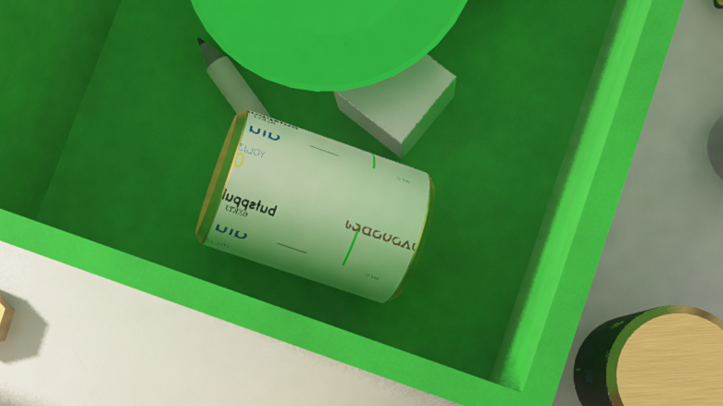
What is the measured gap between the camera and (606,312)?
0.648m

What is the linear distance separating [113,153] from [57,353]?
4.70 inches

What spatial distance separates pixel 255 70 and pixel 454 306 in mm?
175

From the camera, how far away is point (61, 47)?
2.039 ft

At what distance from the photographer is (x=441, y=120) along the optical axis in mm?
666

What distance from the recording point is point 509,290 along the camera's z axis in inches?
25.58

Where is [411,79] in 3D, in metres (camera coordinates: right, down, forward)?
(0.027, -0.066, 0.621)

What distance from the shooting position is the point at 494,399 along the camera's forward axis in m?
0.429

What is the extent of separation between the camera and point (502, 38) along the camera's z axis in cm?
67.1

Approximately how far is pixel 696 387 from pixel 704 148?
0.185m

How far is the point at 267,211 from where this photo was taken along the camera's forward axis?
1.870ft

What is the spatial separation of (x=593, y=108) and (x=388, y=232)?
11.8 centimetres

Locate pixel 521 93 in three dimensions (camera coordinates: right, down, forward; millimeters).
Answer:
(93, -63, 666)

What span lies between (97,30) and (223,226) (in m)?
0.166

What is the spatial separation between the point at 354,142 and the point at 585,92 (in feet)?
0.447

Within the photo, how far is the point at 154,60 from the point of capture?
679 millimetres

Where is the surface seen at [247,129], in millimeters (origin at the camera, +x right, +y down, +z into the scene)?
(-57, -37, 576)

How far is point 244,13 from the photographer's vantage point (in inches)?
24.10
